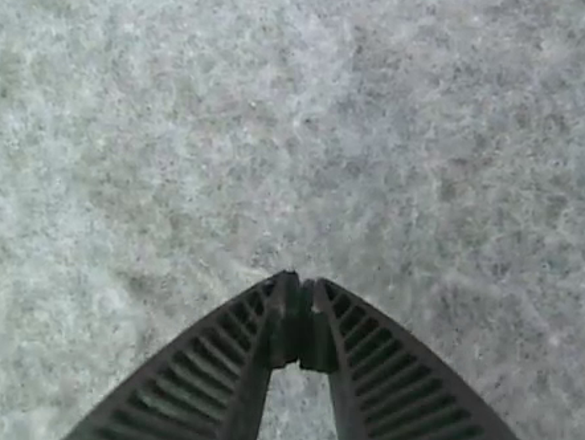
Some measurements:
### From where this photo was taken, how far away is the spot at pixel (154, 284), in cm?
14.7 centimeters

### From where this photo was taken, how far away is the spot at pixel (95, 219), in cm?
15.1 centimeters

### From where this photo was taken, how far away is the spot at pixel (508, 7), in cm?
14.0 centimeters

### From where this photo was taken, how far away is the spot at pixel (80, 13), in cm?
15.7 centimeters

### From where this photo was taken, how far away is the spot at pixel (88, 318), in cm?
14.9 centimeters

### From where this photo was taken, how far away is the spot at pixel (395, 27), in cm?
14.4 centimeters

